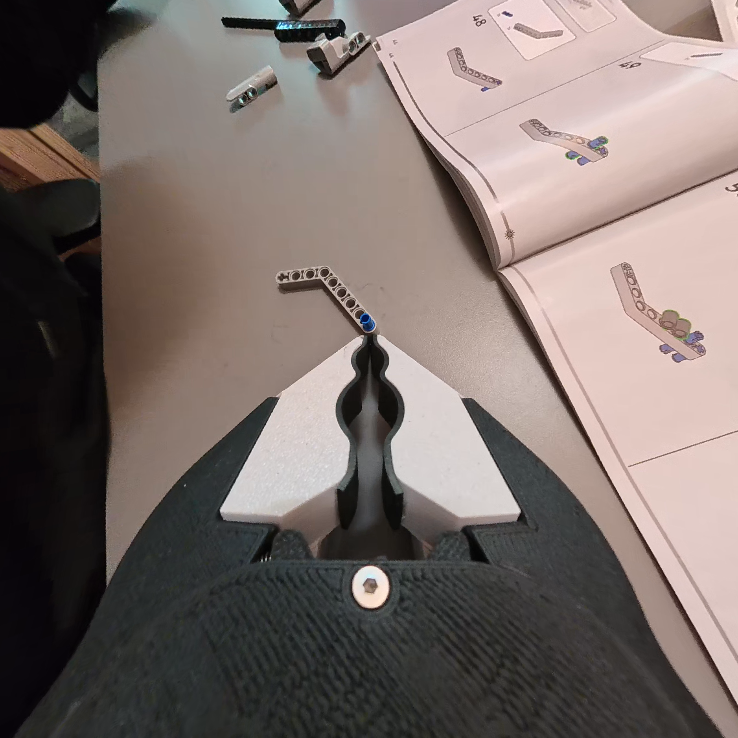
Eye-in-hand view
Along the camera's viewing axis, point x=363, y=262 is 16.9cm out.
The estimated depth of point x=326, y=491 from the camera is 6.8cm.
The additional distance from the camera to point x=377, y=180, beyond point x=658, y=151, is 5.6cm.
